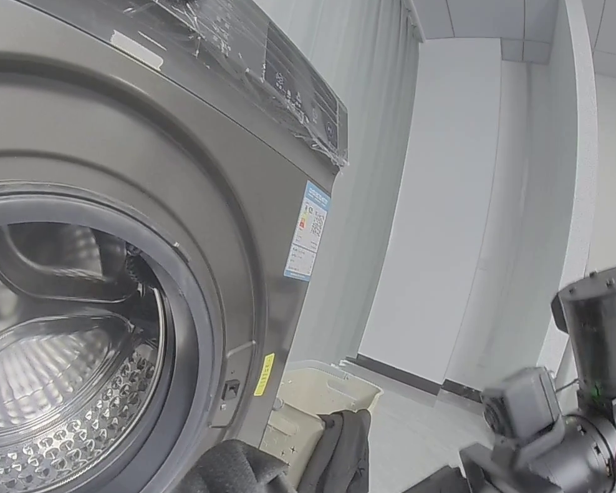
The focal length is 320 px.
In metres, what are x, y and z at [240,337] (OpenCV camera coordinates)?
(-0.070, 0.097, 0.331)

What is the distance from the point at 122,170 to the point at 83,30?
0.306 ft

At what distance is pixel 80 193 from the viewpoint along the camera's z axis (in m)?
0.166

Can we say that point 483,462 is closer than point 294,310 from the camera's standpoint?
Yes

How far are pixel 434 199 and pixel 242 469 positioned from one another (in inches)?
105.20

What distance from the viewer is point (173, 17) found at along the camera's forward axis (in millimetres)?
184

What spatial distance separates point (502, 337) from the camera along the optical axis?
7.424 ft

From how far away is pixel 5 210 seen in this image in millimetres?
127

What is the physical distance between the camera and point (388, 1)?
2.039 metres

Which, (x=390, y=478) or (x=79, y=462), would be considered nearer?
(x=79, y=462)

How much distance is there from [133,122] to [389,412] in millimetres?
1894

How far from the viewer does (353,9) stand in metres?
1.595

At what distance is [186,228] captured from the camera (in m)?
0.250

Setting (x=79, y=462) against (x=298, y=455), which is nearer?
(x=79, y=462)

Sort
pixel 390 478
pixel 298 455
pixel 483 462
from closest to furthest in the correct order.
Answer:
pixel 483 462 < pixel 298 455 < pixel 390 478

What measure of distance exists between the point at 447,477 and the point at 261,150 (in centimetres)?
30.7

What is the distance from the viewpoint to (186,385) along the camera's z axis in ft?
0.958

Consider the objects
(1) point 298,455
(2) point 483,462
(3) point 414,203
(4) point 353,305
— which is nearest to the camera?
(2) point 483,462

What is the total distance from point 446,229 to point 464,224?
136 mm

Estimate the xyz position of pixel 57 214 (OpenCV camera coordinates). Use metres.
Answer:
(-0.144, -0.023, 0.154)

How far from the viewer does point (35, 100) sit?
0.443 feet

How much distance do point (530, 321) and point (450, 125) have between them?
1.615 metres

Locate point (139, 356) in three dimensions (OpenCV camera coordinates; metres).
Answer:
(-0.295, 0.194, 0.503)
